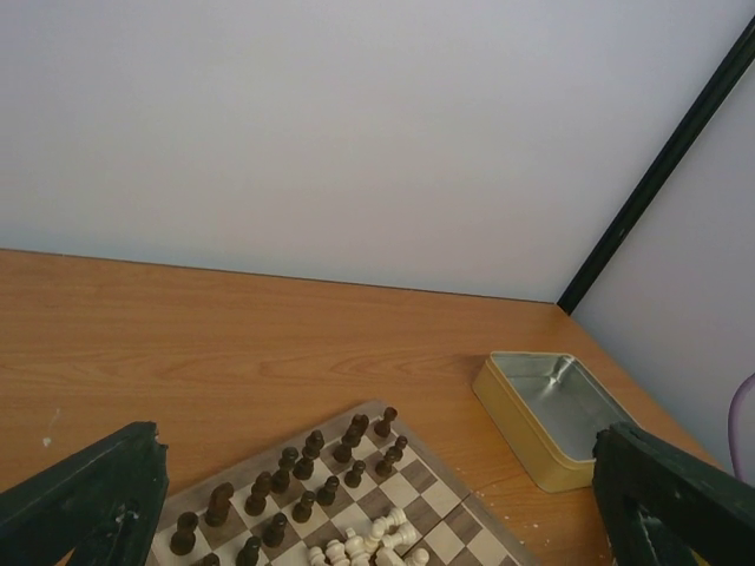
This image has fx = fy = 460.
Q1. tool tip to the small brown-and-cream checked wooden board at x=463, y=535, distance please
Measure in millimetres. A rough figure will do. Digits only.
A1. 386

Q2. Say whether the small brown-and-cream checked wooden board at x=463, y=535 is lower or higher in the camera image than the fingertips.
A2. lower

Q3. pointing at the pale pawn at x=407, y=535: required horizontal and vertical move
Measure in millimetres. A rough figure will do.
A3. right: 25 and down: 279

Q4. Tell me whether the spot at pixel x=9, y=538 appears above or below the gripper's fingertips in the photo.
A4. below

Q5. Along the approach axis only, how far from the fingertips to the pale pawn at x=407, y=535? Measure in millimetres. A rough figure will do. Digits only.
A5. 188

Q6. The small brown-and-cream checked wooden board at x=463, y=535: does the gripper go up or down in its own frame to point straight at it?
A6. down

